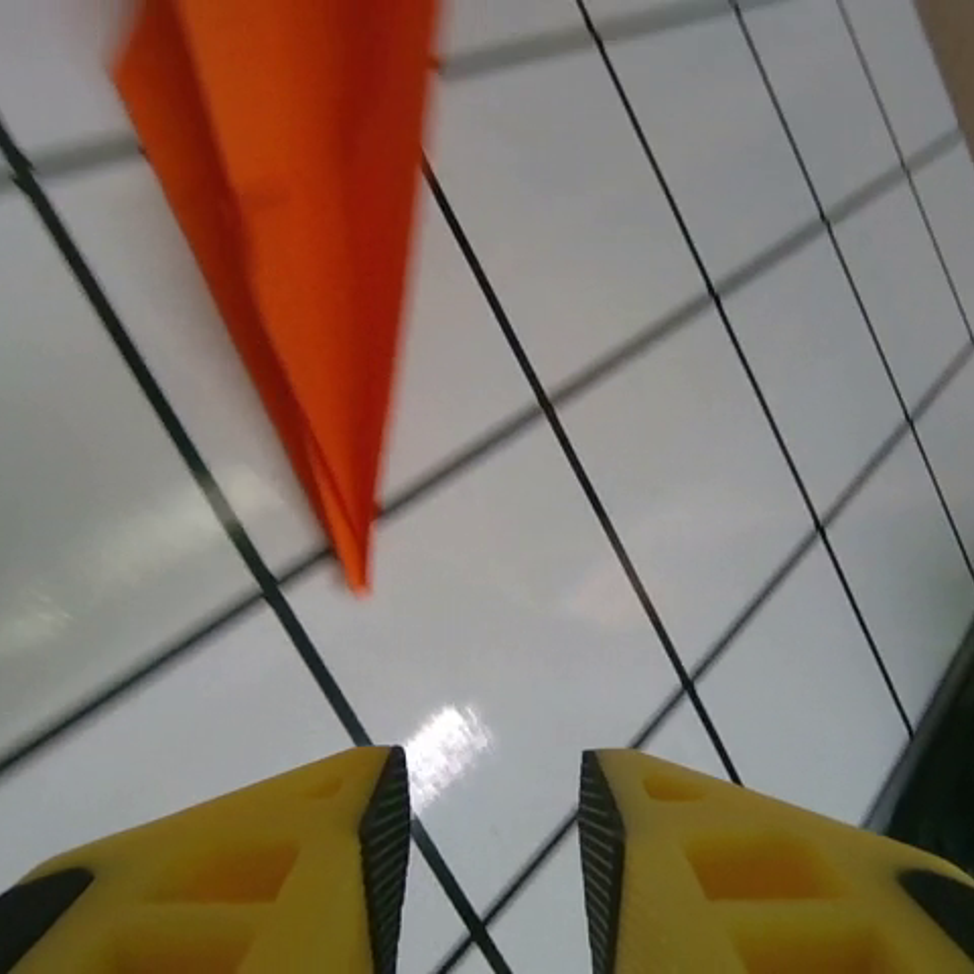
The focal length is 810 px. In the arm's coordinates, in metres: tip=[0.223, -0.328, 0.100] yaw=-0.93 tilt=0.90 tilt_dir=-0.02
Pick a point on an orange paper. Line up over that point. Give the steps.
Orange paper: pixel (276, 110)
Where the gripper would land: (214, 727)
Error right in the image ≈ 0.001 m
Error up in the image ≈ 0.142 m
Image right, in the arm's axes = (cos(yaw), sin(yaw)) = (cos(-0.93), sin(-0.93)) = (0.598, -0.802)
Image up, in the arm's axes = (-sin(yaw), cos(yaw)) = (0.802, 0.598)
Move = error right * image right + error up * image up = 0.001 * (0.598, -0.802) + 0.142 * (0.802, 0.598) = (0.114, 0.084) m
Target = tip + move = (0.223, -0.328) + (0.114, 0.084) = (0.337, -0.244) m
Distance to move = sqrt(0.114^2 + 0.084^2) = 0.142 m
Lined up before moving (within 0.02 m)? 0.142 >= 0.02, so no
